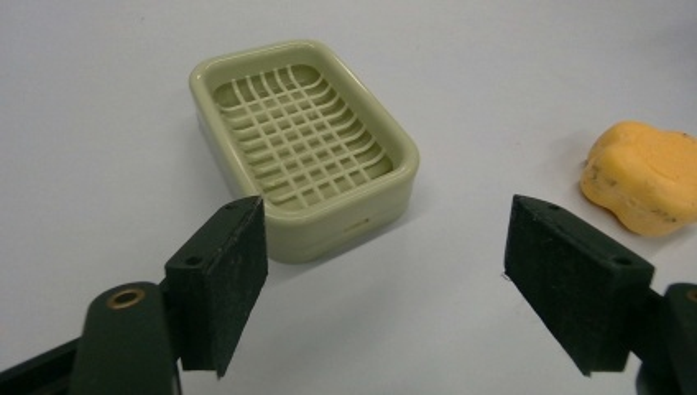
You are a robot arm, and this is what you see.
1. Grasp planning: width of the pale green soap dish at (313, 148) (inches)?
3.4 inches
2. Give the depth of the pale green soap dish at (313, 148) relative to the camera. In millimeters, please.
188 millimeters
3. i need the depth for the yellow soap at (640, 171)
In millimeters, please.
178 millimeters
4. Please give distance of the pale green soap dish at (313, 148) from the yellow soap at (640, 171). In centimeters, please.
16.6 centimeters
